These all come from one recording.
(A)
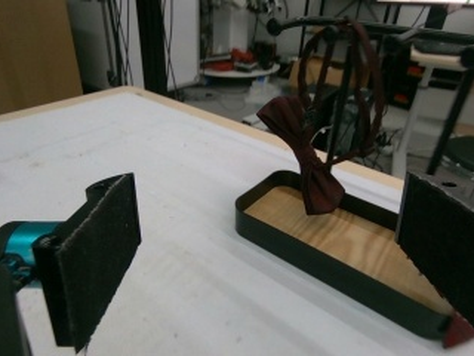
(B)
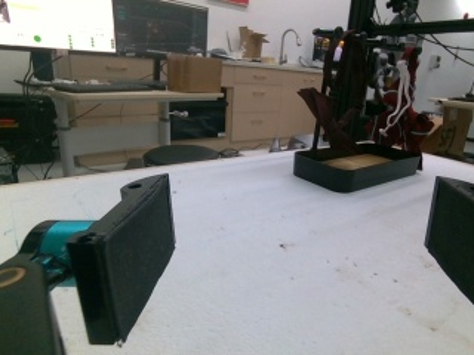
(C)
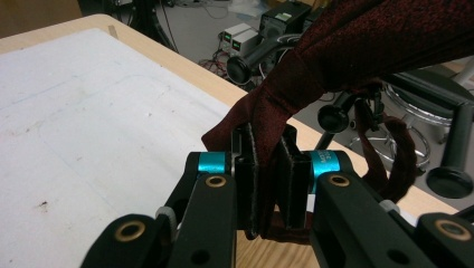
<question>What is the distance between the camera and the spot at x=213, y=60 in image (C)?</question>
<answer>1.64 metres</answer>
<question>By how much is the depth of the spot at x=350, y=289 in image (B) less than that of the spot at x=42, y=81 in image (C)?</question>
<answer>0.15 metres</answer>
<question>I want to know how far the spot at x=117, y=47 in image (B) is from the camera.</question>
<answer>1.71 metres</answer>
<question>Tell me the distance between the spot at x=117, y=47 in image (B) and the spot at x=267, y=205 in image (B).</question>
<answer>1.66 metres</answer>
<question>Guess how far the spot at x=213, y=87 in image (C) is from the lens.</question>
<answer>0.43 metres</answer>
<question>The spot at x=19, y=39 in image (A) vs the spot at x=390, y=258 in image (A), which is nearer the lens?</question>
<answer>the spot at x=390, y=258 in image (A)</answer>
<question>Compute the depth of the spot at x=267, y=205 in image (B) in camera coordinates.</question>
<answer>0.34 metres</answer>
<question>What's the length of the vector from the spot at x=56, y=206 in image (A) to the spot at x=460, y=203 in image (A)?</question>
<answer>0.36 metres</answer>
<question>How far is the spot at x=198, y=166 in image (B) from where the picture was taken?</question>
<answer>0.46 metres</answer>
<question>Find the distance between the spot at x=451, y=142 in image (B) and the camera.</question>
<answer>2.11 metres</answer>
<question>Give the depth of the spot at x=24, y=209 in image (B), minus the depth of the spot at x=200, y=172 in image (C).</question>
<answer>0.23 metres</answer>
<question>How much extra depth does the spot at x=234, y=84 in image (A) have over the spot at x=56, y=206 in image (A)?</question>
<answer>2.69 metres</answer>
